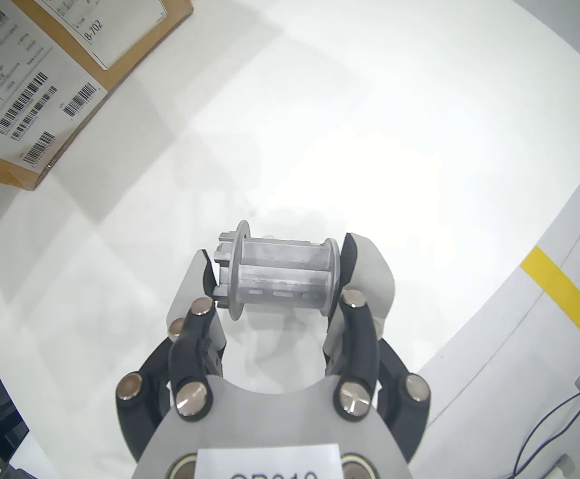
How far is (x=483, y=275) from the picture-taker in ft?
0.483

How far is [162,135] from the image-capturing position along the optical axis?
182 millimetres

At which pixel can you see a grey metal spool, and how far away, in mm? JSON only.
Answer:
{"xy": [282, 276], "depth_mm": 107}

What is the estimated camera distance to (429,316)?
0.150m

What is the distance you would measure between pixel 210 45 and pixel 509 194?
269mm

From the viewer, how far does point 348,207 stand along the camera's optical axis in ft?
0.524

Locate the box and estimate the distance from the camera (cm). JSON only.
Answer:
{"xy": [137, 55], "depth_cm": 18.1}

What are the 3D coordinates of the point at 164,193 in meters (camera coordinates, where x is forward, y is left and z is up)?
(0.179, 0.099, 0.044)

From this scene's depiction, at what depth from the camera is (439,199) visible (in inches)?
6.00

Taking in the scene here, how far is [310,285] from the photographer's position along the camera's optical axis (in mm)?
105

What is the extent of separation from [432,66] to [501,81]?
55 mm

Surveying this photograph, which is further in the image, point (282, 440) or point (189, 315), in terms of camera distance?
point (189, 315)

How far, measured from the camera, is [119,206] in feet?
0.605

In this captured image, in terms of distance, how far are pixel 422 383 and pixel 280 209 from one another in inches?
5.05

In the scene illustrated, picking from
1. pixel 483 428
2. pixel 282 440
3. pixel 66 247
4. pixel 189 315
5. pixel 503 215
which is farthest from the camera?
pixel 483 428

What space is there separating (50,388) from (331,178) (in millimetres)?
299

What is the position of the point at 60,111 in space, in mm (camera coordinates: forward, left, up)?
(171, 191, 118)

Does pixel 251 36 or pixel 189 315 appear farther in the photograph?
pixel 251 36

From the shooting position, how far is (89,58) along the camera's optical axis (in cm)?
15.7
